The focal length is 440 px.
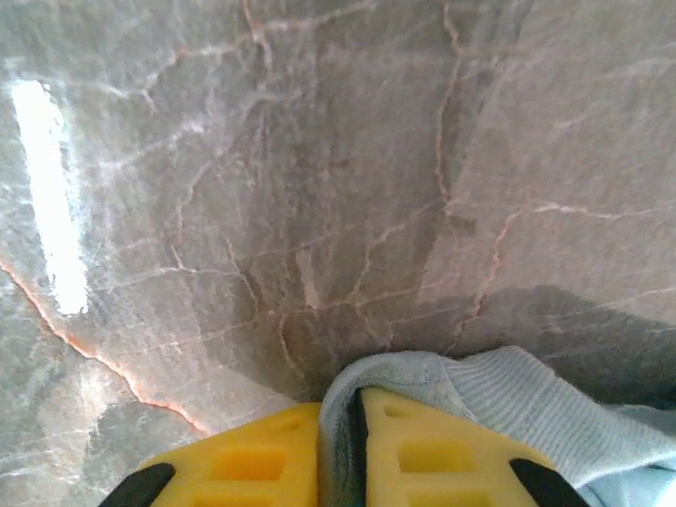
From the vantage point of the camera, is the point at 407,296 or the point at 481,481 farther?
the point at 407,296

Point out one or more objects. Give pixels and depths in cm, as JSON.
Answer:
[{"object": "t-shirt", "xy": [544, 411], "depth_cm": 8.6}]

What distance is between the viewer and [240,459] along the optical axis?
0.073 m

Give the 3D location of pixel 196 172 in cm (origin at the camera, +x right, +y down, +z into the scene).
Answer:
(-2.0, -1.1, 6.2)

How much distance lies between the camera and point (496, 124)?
0.063 metres

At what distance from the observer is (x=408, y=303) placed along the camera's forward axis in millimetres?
81

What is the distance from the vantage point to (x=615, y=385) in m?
0.105

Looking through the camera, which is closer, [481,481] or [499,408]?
[481,481]

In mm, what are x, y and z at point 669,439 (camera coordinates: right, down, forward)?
(69, 39, 93)

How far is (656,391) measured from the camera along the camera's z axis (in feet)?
0.357

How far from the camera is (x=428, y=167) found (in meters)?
0.065

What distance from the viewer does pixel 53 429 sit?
0.299ft

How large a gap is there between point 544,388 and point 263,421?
55 mm

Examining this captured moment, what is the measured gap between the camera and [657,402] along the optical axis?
0.367 feet

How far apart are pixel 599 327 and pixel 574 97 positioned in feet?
0.173

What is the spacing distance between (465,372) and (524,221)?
3.3 centimetres

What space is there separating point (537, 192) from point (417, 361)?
0.127 ft
